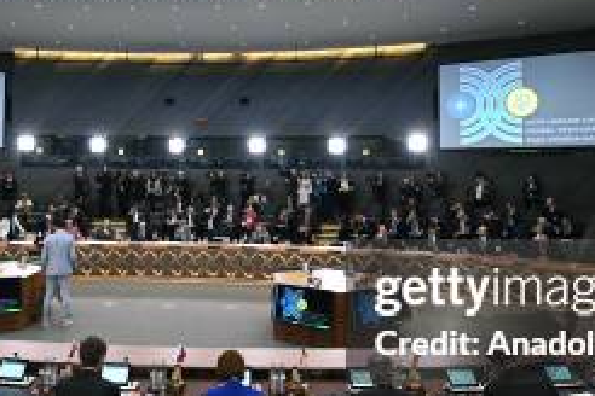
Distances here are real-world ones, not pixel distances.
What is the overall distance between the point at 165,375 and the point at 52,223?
33.2ft

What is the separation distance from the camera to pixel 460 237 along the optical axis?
15020mm

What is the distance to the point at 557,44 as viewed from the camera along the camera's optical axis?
1526 centimetres

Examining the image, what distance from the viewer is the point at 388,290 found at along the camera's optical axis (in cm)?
993

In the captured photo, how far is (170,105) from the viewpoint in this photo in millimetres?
18158

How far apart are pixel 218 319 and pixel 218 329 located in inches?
26.8

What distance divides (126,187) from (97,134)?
72.9 inches

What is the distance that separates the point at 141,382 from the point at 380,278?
575cm

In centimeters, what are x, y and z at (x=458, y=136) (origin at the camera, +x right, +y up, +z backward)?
(388, 159, -1648)

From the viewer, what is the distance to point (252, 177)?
1787 cm

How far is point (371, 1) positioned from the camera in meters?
12.2

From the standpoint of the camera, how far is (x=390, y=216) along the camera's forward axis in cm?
1701

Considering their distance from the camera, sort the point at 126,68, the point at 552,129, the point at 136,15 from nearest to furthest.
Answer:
1. the point at 136,15
2. the point at 552,129
3. the point at 126,68

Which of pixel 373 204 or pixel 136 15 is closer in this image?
pixel 136 15

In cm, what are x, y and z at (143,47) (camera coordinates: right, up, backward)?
(-403, 396, -1607)

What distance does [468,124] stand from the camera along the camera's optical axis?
1632 cm

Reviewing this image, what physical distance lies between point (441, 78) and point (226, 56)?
5958mm

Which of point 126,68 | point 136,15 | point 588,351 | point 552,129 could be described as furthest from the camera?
point 126,68

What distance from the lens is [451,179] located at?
55.3 ft

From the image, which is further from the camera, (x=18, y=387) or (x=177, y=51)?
(x=177, y=51)

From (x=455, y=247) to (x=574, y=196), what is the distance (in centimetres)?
351

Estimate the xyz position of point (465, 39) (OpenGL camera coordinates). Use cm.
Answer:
(400, 391, -1602)
